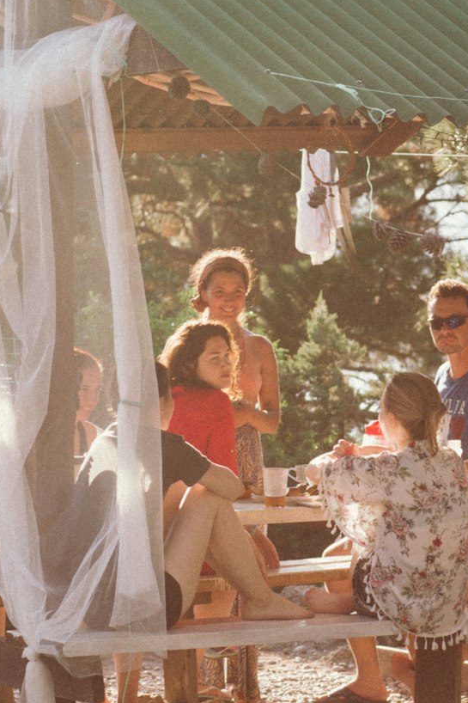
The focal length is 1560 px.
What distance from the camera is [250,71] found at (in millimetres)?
5010

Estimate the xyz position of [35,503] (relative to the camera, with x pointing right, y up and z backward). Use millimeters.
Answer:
(-686, -524, -5407)

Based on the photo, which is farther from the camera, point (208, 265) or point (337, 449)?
point (208, 265)

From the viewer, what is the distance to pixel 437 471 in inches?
215

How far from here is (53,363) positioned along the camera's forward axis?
5379 mm

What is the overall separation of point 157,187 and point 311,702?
36.7 ft

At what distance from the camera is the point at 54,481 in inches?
214

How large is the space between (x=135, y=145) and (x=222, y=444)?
6.65 ft

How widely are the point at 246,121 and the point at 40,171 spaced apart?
7.68ft

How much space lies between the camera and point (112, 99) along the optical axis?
5847mm

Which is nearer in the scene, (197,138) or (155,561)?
(155,561)

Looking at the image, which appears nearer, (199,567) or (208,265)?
(199,567)

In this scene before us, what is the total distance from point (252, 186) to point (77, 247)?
12.1 meters

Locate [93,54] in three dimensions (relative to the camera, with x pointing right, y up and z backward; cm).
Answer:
(-46, 97, -507)

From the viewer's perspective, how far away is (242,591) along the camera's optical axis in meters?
5.55

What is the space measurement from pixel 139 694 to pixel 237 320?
177 cm

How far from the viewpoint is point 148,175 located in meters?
17.6

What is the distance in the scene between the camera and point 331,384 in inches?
538

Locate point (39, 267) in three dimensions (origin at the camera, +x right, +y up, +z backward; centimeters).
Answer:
(-67, 29, -532)

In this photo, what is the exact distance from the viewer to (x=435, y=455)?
18.0 ft

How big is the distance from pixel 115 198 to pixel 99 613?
136 centimetres
